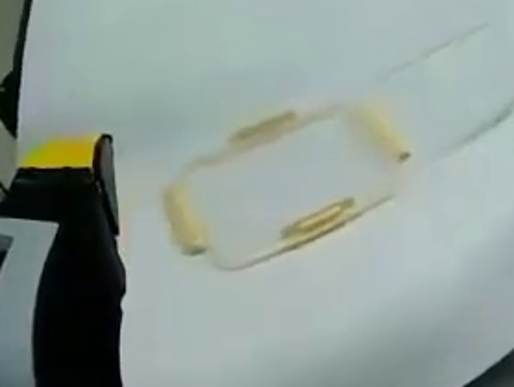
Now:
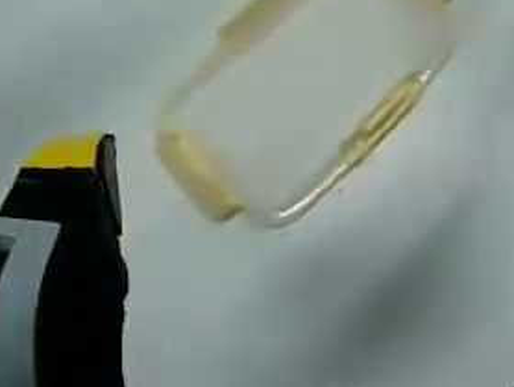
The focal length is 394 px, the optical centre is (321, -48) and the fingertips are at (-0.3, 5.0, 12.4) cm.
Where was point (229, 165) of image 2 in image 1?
[206, 222]
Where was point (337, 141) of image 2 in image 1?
[281, 228]
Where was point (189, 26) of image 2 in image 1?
[204, 126]
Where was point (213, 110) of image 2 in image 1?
[207, 184]
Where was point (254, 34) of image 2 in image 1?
[251, 143]
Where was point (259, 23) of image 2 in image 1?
[257, 137]
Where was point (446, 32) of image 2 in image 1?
[394, 181]
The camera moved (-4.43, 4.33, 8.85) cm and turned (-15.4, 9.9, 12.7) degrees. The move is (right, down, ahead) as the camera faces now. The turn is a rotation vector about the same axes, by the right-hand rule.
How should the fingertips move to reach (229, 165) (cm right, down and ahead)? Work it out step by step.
In image 1: (206, 222)
Lens distortion: too large to triangulate
Estimated depth ≈ 19.5 cm
Right of the camera ≈ -5.2 cm
Down from the camera ≈ 12.0 cm
Offset = (right, down, depth) - fingertips = (-5.2, 12.0, 19.5) - (-0.3, 5.0, 12.4) = (-4.9, 7.0, 7.1) cm
Between the fingers? no
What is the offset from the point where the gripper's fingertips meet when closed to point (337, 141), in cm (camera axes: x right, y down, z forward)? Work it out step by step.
In image 1: (281, 228)
Lens distortion: too large to triangulate
Estimated depth ≈ 20.3 cm
Right of the camera ≈ 0.9 cm
Down from the camera ≈ 10.6 cm
Offset = (right, down, depth) - fingertips = (0.9, 10.6, 20.3) - (-0.3, 5.0, 12.4) = (1.2, 5.6, 7.9) cm
Between the fingers? no
